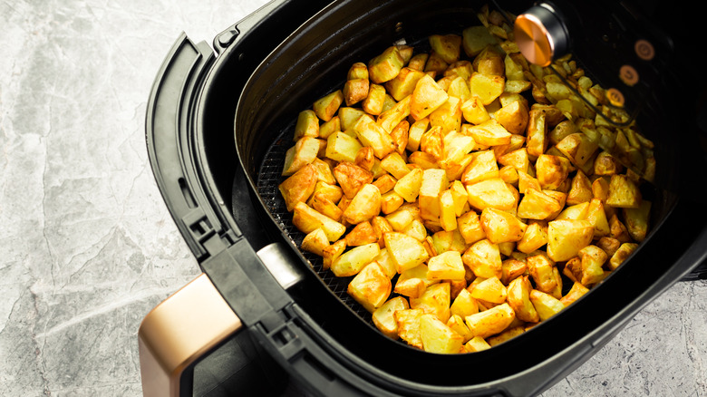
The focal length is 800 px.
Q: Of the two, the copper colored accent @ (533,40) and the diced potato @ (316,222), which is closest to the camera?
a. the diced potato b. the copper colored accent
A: b
